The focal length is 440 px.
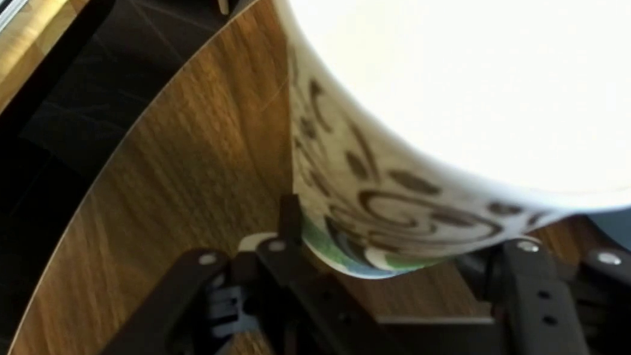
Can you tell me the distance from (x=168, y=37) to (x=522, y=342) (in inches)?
58.15

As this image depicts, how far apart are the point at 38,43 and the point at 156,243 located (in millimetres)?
384

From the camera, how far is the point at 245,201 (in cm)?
21.5

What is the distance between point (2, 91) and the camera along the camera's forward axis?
1.450ft

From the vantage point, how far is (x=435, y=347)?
0.09m

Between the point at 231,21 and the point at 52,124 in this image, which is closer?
the point at 231,21

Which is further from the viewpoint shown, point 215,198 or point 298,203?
point 215,198

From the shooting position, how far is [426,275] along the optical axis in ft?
0.72

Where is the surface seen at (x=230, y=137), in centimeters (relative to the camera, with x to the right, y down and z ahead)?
(-4.4, -2.0, 22.3)

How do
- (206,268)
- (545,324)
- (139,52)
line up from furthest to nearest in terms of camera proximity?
(139,52) > (206,268) > (545,324)

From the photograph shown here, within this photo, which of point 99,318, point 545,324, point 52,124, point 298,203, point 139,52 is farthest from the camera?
point 139,52

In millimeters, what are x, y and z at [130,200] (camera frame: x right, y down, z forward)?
(-88, 11, 206)

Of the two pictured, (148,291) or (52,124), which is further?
(52,124)

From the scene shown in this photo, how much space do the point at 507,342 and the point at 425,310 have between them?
0.13 meters

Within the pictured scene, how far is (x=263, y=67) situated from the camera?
23.6 centimetres

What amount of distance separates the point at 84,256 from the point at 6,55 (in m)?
0.37

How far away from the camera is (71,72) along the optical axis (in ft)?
4.24

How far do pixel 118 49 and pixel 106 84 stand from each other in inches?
4.90

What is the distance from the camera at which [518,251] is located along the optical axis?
124 mm

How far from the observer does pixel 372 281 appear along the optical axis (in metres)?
0.21

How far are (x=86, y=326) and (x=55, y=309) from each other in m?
0.02

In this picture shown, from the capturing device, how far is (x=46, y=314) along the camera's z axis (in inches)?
7.34

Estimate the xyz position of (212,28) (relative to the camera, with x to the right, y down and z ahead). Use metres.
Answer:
(-0.337, -0.487, 1.422)
